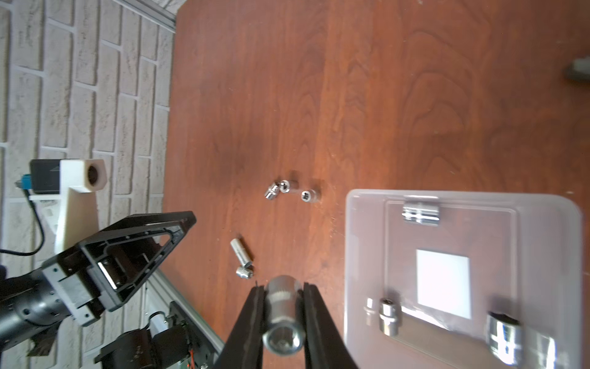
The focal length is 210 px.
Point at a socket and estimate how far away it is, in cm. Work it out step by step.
Pixel: (283, 315)
Opposite edges: (265, 314), (302, 317)
Span in the image = √((302 − 265)² + (317 − 314)²) = 37 px
True span ≈ 1.4 cm
Distance from the camera = focal length × true span / span in the image = 210 × 1.4 / 37 = 7.9 cm
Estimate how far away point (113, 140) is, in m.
0.592
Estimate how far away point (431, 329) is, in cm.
17.9
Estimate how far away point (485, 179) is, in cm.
16.2
